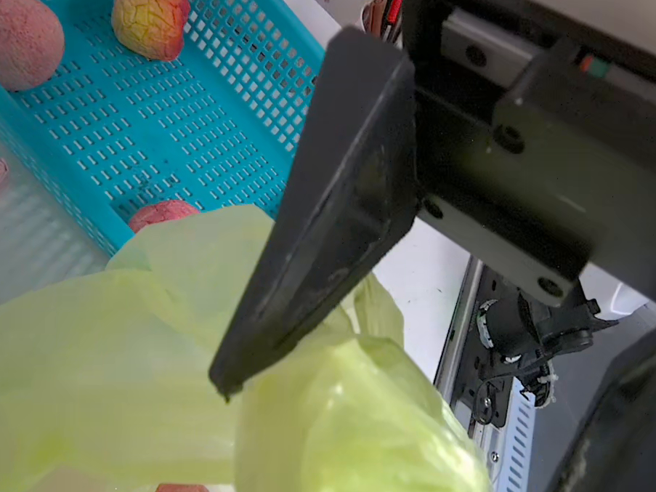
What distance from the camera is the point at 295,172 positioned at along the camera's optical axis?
98mm

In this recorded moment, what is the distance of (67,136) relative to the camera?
40.9cm

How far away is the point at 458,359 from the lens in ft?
1.737

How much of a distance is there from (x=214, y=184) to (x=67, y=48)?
0.534 ft

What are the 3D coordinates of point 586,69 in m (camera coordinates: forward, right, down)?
(0.095, 0.054, -0.034)

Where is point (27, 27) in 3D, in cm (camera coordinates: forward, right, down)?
(36.4, -21.0, -14.6)

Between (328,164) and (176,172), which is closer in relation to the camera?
(328,164)

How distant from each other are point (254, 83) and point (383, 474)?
17.93 inches

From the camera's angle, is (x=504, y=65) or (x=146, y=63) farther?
(x=146, y=63)

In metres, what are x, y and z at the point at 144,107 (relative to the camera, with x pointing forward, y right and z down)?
(0.455, -0.162, -0.118)

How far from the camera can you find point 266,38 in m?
0.470

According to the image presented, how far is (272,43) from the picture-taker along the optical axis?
1.539ft

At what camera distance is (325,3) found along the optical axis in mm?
745

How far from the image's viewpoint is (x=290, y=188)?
9.8 centimetres

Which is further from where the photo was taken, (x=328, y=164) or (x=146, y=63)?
(x=146, y=63)

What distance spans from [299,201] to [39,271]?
0.330 metres

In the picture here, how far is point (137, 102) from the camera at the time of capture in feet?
1.489

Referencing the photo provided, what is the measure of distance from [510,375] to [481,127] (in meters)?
0.484

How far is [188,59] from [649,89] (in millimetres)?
482

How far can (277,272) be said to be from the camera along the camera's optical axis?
0.313 ft

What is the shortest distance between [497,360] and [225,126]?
0.378 m
